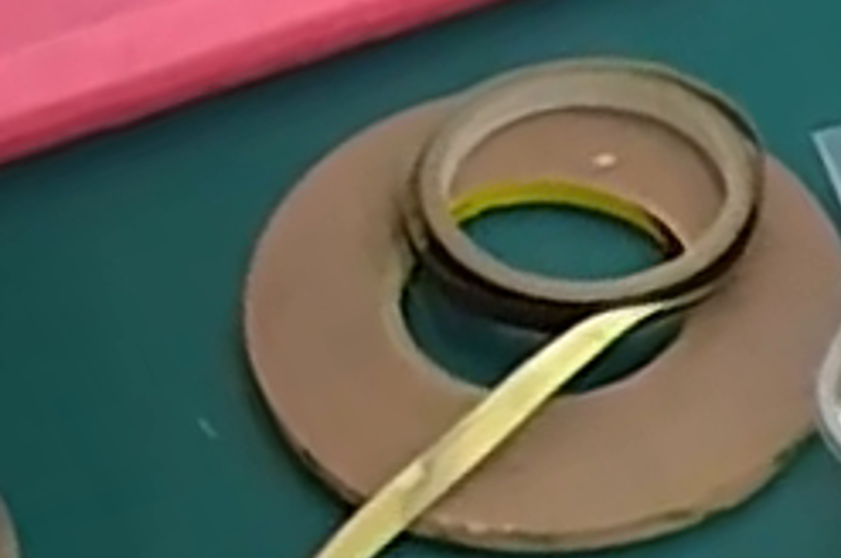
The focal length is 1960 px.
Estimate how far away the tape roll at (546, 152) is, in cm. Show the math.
Endpoints: (408, 192), (764, 192)
Real size: about 9.6 cm
Size in pixels = 764 - 408 = 356 px
Depth = focal length * real size / size in pixels = 1960 * 9.6 / 356 = 52.9 cm
